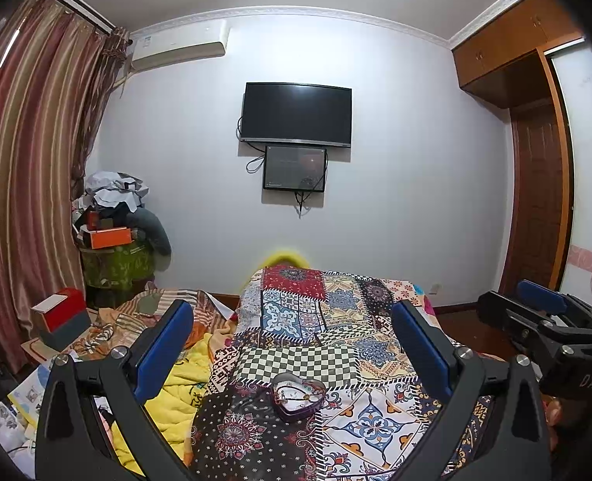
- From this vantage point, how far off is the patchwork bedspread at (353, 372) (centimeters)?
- 41.7 cm
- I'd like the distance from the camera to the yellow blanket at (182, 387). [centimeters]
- 40.3 cm
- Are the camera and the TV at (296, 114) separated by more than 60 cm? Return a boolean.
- true
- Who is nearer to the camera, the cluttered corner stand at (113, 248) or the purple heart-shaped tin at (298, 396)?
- the purple heart-shaped tin
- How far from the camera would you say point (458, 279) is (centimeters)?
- 176.1 cm
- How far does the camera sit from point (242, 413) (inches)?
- 12.9 in
